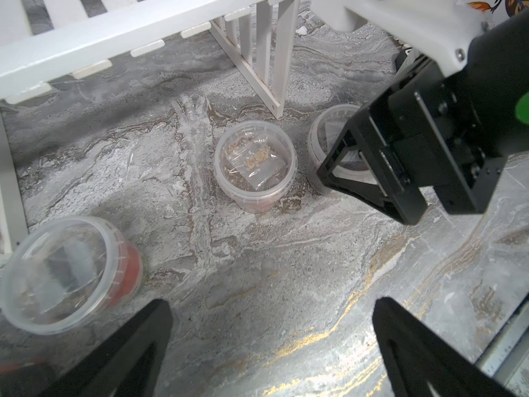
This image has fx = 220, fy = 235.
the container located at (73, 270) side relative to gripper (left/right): left
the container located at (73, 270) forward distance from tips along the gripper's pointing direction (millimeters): 45
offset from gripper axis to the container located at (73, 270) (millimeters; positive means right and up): -132, -25
